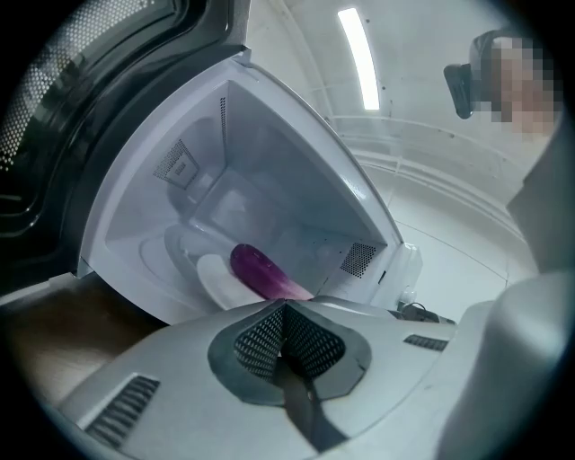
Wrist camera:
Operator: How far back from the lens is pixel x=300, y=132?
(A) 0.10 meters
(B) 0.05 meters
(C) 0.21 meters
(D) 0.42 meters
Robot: (A)
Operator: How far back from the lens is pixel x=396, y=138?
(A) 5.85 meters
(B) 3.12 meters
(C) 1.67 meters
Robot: (C)
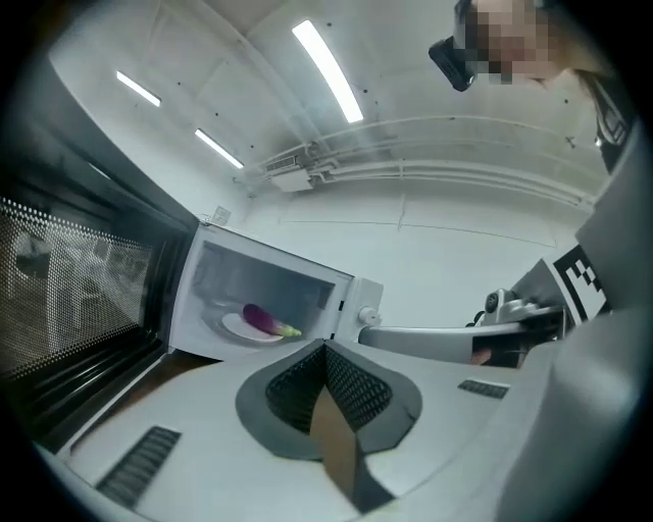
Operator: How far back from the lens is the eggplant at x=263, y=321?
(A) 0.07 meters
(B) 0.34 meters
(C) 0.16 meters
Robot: (B)
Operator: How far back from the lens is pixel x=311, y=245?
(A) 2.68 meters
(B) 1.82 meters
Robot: (A)
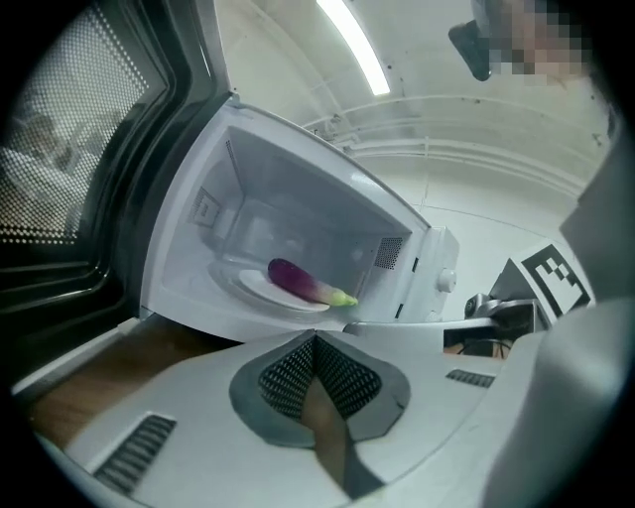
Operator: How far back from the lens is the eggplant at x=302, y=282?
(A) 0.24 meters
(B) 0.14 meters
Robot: (A)
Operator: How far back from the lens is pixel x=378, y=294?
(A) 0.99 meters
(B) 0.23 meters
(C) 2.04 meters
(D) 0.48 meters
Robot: (B)
